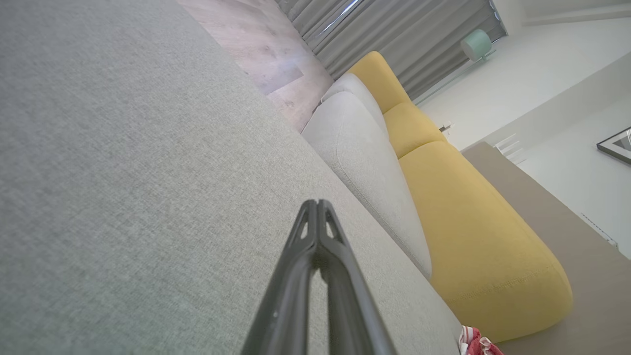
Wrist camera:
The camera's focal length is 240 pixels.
1. How far back from the lens is the spot at pixel (497, 141)?
1.72 meters
2. How far do you reckon the spot at pixel (547, 79) is from the spot at pixel (559, 337)?
1.88 meters
3. Which is closer to where the photo was taken from, the spot at pixel (559, 337) or the spot at pixel (472, 167)?
the spot at pixel (559, 337)
4. Say whether the spot at pixel (547, 79) is located less than 1.1 meters from the camera that shot this. (yes/no)
no
5. Check: the spot at pixel (557, 36) nearer than 4 meters to camera? (yes/no)
yes
6. which is nearer, the spot at pixel (473, 266) or the spot at pixel (66, 195)
the spot at pixel (66, 195)
